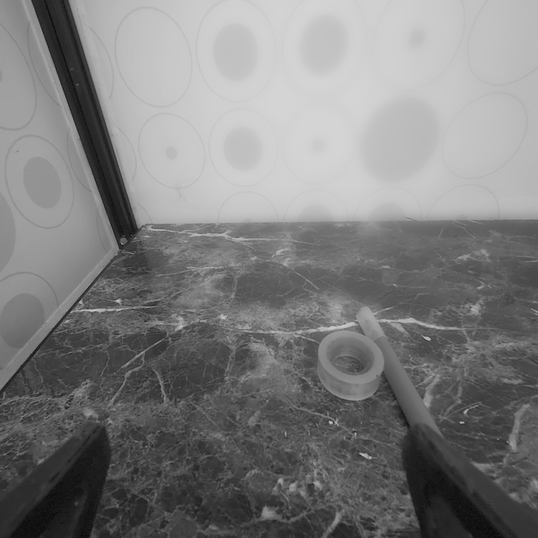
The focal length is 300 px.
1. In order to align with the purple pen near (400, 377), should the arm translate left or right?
right
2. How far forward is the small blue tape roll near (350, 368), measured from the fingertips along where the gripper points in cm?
approx. 11.9 cm
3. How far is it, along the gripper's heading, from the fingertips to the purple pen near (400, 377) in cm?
approx. 10.1 cm
